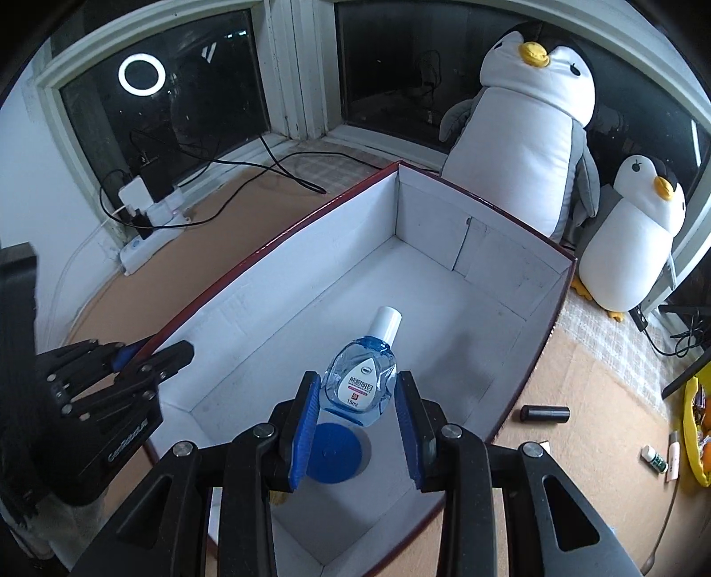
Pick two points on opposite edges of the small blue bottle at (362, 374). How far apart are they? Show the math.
Real span ≈ 5.7 cm
Opposite edges: (343, 417), (393, 308)
Apparent span = √((393 − 343)² + (417 − 308)²) = 120 px
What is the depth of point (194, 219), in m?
0.373
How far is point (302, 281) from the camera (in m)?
0.243
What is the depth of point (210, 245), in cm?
33.6
